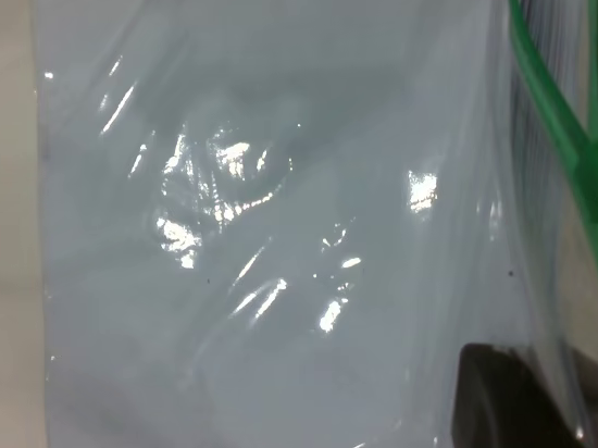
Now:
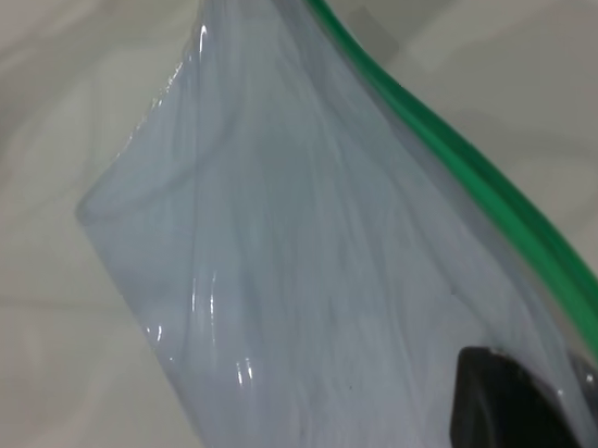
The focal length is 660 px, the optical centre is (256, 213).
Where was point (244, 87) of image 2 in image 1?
out of view
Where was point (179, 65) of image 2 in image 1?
out of view
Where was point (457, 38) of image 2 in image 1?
out of view
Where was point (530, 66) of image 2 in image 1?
out of view
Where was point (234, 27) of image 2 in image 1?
out of view
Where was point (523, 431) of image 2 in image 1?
on the gripper
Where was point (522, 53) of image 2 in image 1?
out of view
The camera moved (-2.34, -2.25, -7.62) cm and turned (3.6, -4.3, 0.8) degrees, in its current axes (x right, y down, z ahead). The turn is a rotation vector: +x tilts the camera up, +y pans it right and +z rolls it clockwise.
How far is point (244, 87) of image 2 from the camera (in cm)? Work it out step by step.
Same point in image 1: out of view, so can't triangulate
Estimated depth ≈ 31.9 cm
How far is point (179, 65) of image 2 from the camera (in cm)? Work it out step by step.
Same point in image 1: out of view, so can't triangulate
Estimated depth ≈ 35.4 cm
